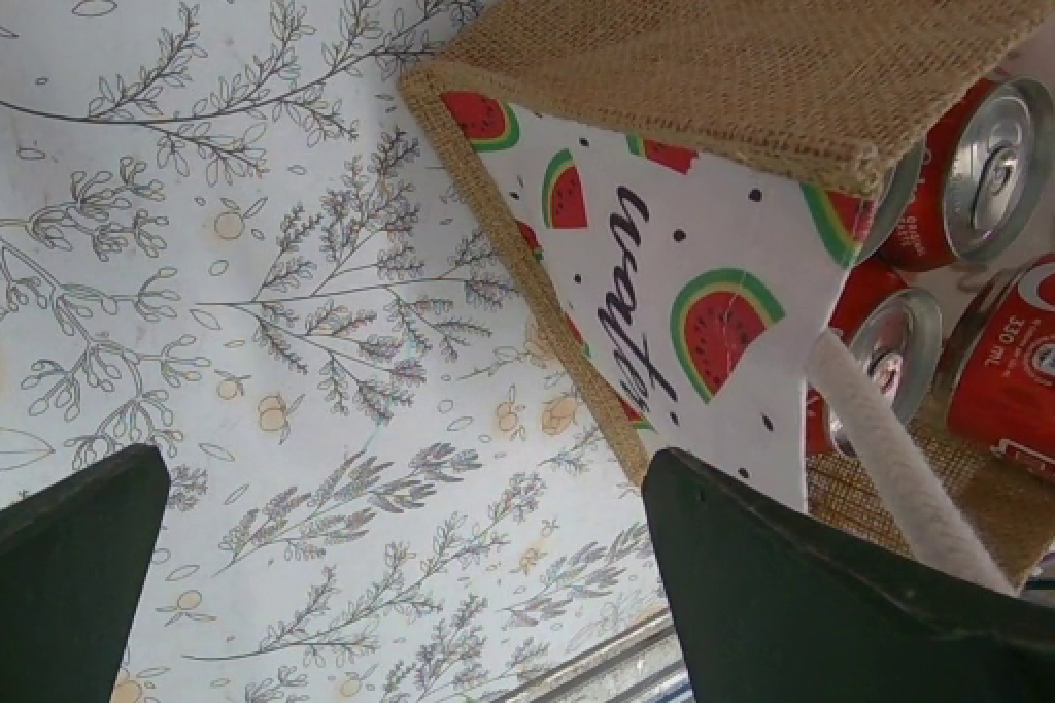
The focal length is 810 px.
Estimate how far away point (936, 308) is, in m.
0.235
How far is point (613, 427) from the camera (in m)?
0.353
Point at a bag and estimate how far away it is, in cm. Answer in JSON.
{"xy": [685, 104], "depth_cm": 18.5}
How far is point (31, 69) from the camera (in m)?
0.211
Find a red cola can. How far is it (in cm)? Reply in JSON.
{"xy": [990, 151], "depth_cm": 22.6}
